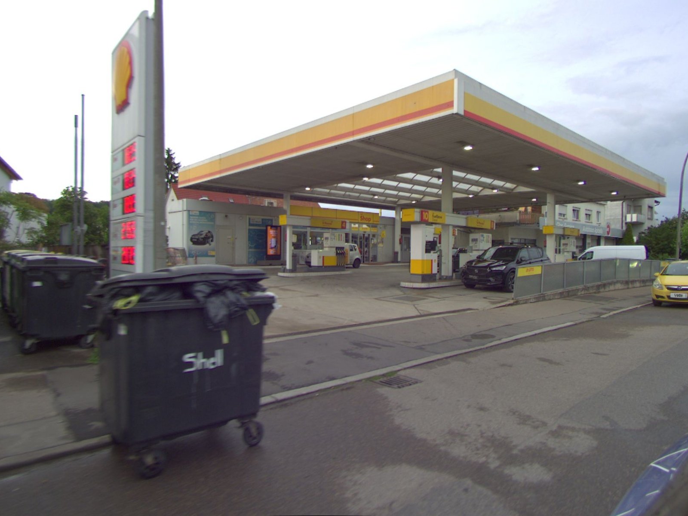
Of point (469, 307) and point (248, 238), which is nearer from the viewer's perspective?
point (469, 307)

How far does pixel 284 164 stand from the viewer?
18.8 meters

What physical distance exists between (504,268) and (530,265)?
1671 millimetres

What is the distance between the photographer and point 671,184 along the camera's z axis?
26.9 meters

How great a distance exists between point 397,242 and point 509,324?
24566mm

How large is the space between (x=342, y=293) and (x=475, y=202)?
22.0m

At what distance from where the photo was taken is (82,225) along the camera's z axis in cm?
862

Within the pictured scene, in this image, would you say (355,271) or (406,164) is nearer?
(406,164)

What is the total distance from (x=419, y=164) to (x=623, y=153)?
1000 centimetres

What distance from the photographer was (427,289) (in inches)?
622

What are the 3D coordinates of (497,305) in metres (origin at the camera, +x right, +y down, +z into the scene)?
(4.38, 1.30, 12.51)

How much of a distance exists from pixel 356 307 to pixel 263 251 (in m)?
15.7

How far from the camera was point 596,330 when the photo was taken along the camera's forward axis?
9236 mm

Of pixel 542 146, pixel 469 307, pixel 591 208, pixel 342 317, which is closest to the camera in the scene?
pixel 342 317

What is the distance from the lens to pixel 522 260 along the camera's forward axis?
52.9ft

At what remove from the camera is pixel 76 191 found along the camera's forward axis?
8.93 metres

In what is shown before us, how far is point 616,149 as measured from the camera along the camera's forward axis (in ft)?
65.4

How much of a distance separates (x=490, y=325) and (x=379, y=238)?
79.9 ft

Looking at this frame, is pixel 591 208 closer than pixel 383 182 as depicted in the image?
No

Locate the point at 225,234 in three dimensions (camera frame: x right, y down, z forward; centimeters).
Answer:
(-690, -132, 2437)

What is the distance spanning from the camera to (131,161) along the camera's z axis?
6736mm

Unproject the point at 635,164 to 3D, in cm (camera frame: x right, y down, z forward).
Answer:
(1439, -444, 2184)

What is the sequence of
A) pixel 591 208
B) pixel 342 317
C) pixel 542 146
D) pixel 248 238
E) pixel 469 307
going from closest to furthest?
pixel 342 317
pixel 469 307
pixel 542 146
pixel 248 238
pixel 591 208
